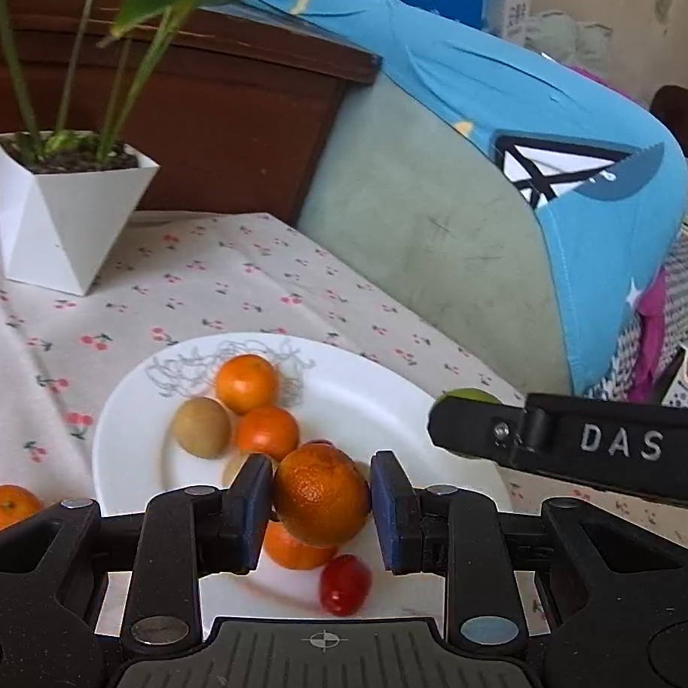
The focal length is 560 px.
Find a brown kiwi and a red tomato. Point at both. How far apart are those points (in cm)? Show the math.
Brown kiwi: at (201, 426), depth ≈ 23.9 cm
Red tomato: at (346, 583), depth ≈ 19.5 cm
Offset across the image ≈ 8.1 cm
Depth offset = 23.9 − 19.5 = 4.4 cm
Straight-line distance = √(offset across the image² + depth offset²) = √(8.1² + 4.4²) = 9.2 cm
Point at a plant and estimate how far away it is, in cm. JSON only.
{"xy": [73, 218], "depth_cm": 29.4}
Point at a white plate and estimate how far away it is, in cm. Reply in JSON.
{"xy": [378, 391], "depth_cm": 32.5}
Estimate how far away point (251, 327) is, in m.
0.362
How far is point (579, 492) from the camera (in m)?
0.320
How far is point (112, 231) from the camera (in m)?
0.321
